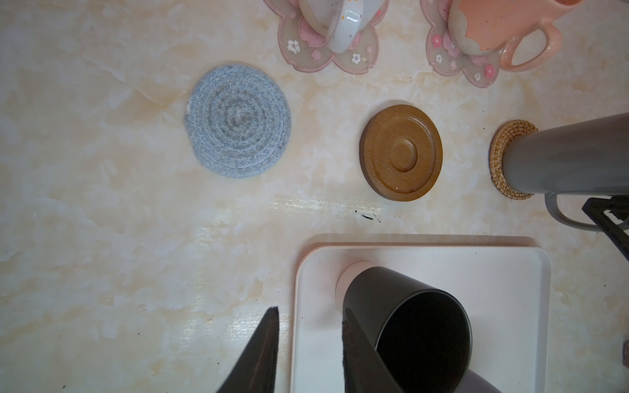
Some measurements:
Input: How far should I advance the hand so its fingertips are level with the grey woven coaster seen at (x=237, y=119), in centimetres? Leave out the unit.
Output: 17.3
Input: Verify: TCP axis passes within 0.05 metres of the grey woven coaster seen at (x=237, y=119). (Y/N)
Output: N
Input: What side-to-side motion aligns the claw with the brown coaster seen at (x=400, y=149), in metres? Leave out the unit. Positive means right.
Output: 0.115
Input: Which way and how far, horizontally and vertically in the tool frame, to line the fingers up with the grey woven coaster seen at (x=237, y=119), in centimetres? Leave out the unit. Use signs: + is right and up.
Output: [-7.2, 4.9]
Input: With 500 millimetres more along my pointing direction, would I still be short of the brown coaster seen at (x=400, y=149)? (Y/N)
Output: N
